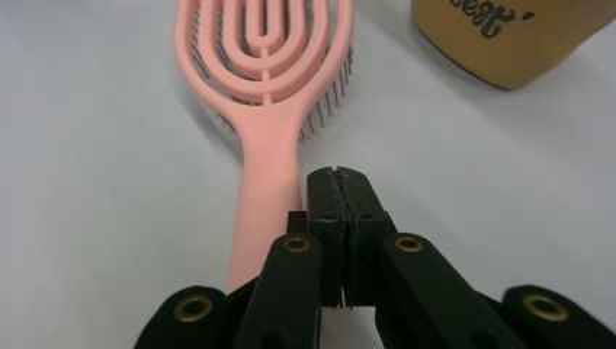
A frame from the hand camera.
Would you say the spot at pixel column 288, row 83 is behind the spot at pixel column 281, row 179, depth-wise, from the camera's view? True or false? True.
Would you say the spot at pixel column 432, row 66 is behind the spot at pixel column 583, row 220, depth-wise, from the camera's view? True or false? True.
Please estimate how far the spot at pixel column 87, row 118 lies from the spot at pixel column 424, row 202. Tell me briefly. Just about 154mm.
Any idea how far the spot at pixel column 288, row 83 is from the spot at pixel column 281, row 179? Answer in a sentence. The distance is about 42mm.
